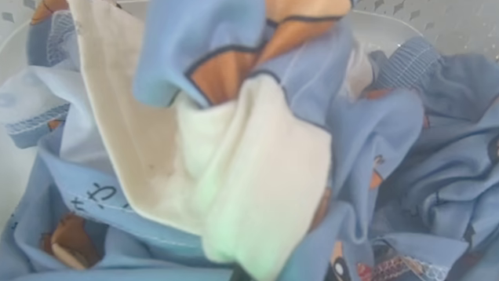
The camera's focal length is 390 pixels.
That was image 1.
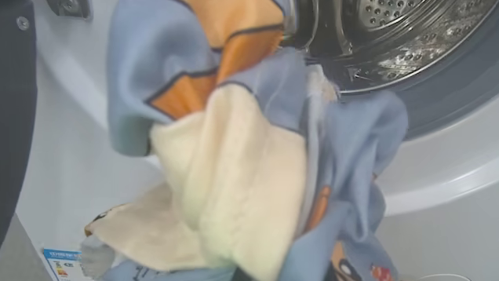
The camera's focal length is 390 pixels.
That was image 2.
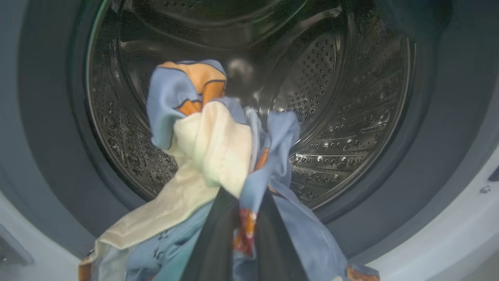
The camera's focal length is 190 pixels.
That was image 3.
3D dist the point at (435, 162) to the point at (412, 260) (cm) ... 12.3
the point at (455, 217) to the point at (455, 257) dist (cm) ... 5.8
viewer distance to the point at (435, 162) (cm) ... 14.8
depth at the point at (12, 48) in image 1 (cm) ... 17.1
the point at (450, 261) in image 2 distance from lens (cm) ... 41.7
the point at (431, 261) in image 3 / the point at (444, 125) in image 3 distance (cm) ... 15.8
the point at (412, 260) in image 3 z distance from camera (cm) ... 19.7
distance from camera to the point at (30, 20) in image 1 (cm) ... 16.6
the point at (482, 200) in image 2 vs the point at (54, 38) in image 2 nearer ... point at (54, 38) in image 2
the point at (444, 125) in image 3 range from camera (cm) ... 13.8
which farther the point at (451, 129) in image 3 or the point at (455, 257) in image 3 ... point at (455, 257) in image 3
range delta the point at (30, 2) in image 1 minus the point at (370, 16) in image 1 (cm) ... -2.9
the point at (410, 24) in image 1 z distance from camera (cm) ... 18.1
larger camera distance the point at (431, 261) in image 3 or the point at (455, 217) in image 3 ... point at (431, 261) in image 3
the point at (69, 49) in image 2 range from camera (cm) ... 29.2
